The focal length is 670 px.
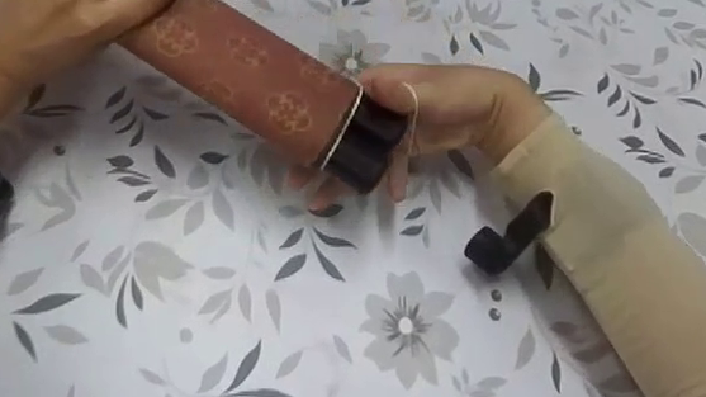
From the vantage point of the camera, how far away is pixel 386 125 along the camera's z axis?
44.7 centimetres

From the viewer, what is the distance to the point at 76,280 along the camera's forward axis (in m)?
0.445

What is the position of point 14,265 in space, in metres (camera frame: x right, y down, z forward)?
(-0.233, 0.048, 0.439)

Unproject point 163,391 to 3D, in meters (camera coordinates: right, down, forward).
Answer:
(-0.122, 0.123, 0.432)

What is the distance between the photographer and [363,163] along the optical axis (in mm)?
430

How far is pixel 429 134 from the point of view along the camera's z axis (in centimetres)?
50.8

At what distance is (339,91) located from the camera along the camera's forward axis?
0.436 meters

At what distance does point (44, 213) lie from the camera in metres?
0.458

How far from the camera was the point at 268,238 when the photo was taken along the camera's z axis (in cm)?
49.1

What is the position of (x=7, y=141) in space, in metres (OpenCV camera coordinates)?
(-0.261, -0.042, 0.474)

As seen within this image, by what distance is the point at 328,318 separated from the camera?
1.564ft

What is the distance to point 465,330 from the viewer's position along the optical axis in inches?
19.65
